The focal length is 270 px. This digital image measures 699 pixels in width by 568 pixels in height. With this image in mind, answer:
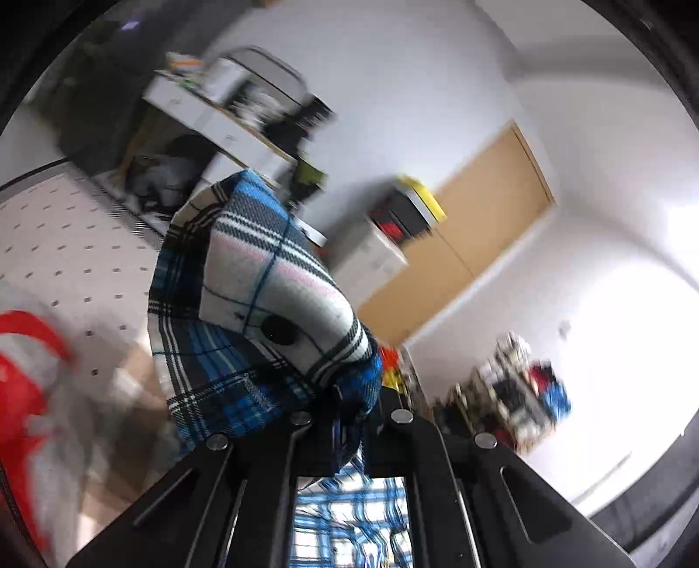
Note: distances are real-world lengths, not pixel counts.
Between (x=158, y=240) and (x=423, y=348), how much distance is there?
211.2cm

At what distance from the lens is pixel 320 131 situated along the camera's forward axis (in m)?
1.42

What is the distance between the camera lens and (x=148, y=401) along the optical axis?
298 millimetres

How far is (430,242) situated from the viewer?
1.98m

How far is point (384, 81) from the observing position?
126.0 centimetres

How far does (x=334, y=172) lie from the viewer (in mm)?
1591

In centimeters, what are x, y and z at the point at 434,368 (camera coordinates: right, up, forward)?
(68.7, -57.2, 202.8)

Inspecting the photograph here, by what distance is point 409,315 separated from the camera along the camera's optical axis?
2.35m

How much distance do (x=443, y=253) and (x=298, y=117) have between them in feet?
4.89

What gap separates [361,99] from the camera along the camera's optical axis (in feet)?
4.34

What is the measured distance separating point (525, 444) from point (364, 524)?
1.20 meters

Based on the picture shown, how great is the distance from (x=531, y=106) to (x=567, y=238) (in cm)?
111.7

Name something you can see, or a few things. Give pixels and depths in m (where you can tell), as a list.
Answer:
- cluttered shelf (210,109): 0.877 m
- cuff (271,280)

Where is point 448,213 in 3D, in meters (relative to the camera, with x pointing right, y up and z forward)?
(0.741, 0.635, 1.850)

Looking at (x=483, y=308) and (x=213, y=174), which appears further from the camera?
(x=483, y=308)

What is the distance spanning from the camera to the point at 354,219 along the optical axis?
5.496 ft

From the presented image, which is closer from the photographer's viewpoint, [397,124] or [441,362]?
[397,124]
